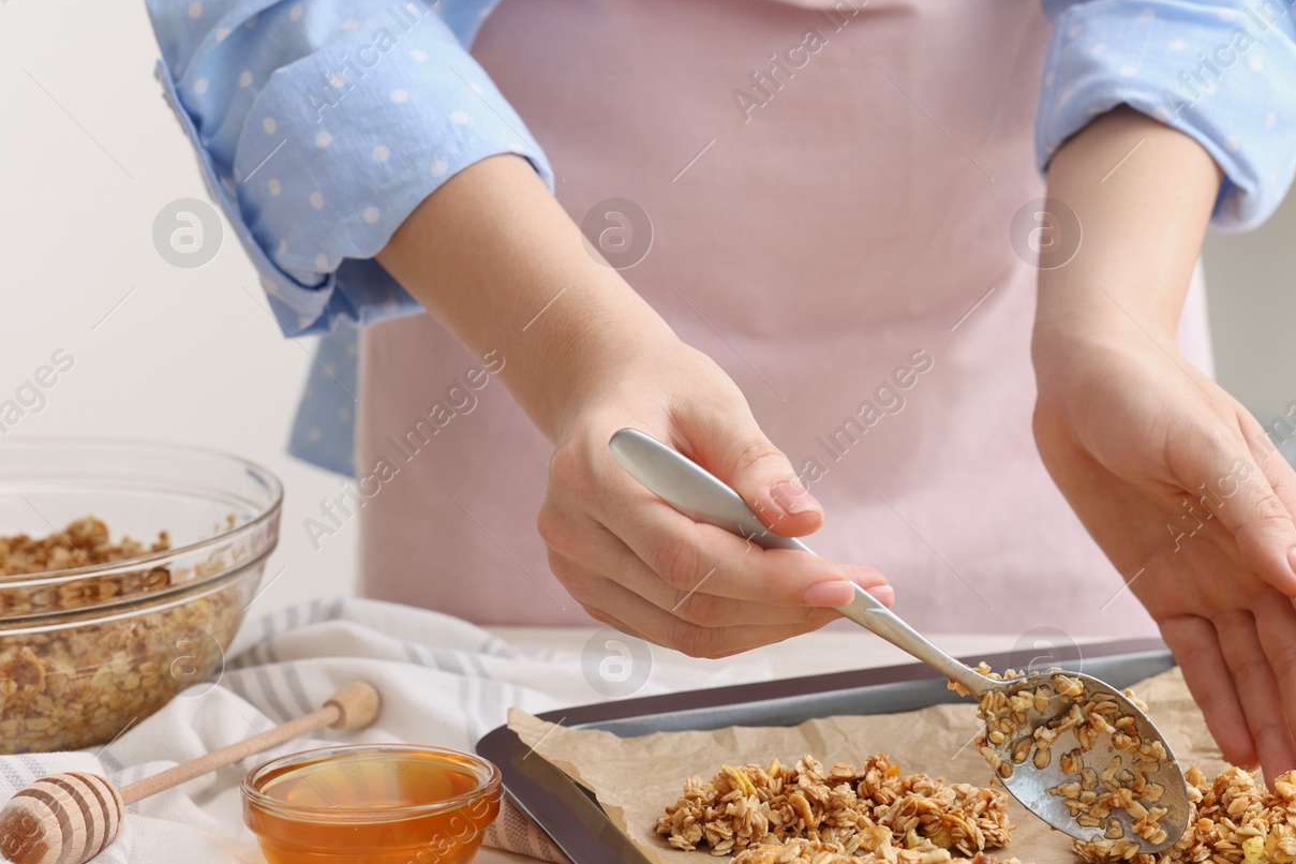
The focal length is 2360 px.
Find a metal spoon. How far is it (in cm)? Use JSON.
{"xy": [888, 625], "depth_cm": 73.2}
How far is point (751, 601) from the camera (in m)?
0.71
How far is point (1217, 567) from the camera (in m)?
0.84
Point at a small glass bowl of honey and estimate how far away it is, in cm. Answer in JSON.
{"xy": [369, 815], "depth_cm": 70.5}
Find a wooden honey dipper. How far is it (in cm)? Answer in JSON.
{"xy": [99, 806], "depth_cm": 71.7}
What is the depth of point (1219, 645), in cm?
84.5
